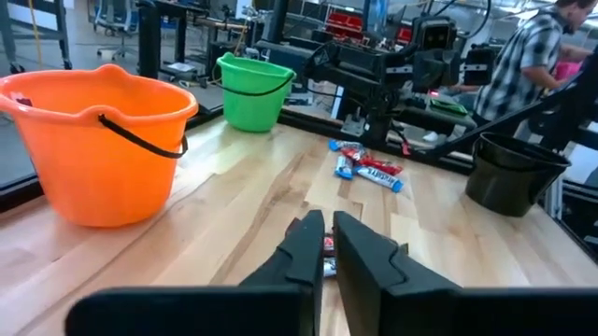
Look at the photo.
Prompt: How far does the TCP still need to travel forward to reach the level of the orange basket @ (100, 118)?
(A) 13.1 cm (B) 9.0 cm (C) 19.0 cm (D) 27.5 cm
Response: (A) 13.1 cm

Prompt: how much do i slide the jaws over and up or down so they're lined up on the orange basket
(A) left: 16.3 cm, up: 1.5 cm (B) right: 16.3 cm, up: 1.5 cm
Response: (A) left: 16.3 cm, up: 1.5 cm

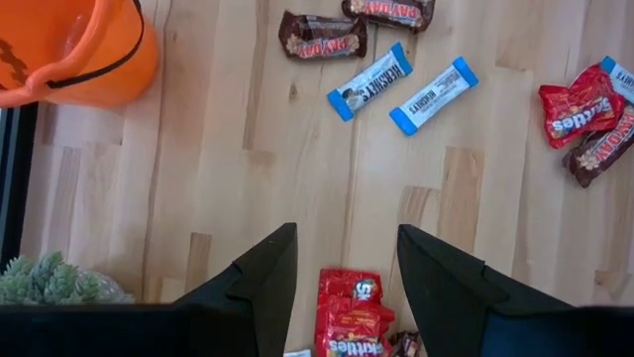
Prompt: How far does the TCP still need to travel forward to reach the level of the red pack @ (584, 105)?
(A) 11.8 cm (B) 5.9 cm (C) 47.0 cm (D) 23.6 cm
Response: (D) 23.6 cm

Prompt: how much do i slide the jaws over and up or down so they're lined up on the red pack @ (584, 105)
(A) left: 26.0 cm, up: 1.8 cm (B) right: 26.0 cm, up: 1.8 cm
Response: (B) right: 26.0 cm, up: 1.8 cm

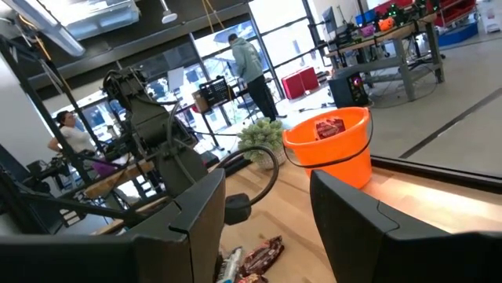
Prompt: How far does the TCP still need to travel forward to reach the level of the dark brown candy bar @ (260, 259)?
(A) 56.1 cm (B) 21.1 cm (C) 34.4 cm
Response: (B) 21.1 cm

